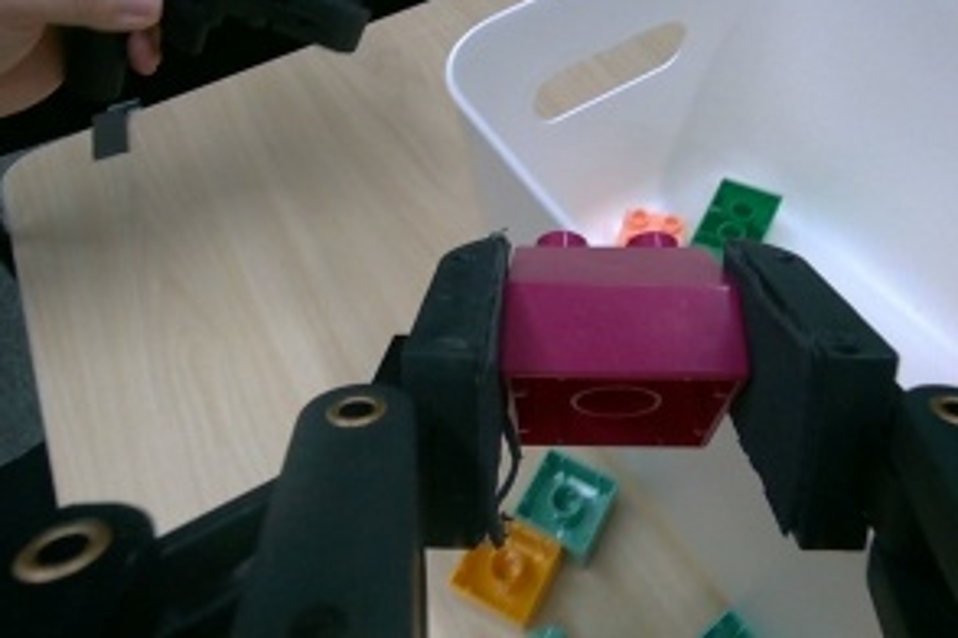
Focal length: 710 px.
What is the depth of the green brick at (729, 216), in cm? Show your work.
True span ~ 3.0 cm
Edges: (708, 205), (762, 235)
Span in the image = sqrt((762 - 708)**2 + (235 - 205)**2) = 62 px
Depth = focal length * true span / span in the image = 710 * 3.0 / 62 = 34.4 cm
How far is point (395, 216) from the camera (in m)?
0.398
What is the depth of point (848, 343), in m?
0.074
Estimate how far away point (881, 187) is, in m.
0.327
